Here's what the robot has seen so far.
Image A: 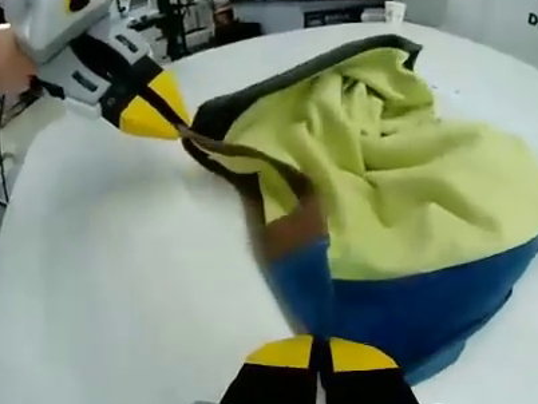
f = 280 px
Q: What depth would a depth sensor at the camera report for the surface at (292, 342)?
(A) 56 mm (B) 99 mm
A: (B)
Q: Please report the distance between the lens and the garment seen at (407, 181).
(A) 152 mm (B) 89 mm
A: (A)
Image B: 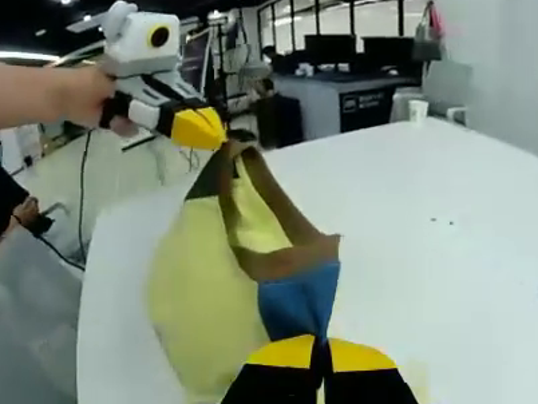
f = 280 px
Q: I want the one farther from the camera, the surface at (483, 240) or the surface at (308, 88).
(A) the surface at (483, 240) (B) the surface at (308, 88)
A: (B)
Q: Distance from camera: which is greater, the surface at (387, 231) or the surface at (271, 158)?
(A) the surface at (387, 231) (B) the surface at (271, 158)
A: (B)
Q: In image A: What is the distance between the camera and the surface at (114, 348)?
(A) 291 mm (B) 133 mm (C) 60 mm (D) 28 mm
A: (B)
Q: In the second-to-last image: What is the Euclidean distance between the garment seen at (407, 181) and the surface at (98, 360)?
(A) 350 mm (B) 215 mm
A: (B)
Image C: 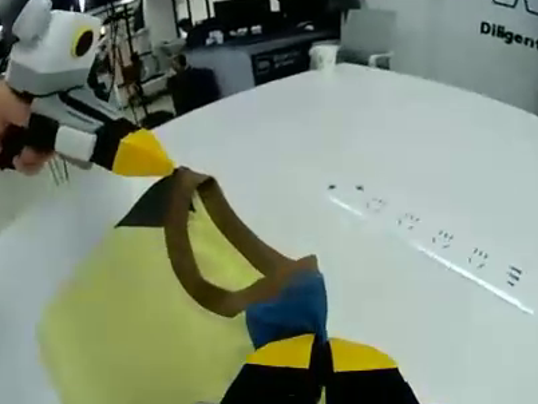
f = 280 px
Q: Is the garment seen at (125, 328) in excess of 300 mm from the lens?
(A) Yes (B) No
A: (B)
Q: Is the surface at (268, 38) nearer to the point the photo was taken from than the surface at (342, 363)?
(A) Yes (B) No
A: (B)
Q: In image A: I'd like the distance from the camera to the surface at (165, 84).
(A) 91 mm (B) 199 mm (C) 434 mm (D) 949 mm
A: (B)
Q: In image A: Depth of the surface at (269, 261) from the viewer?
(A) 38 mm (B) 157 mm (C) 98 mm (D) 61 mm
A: (B)
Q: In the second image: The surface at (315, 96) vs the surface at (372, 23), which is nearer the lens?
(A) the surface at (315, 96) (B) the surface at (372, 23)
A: (A)
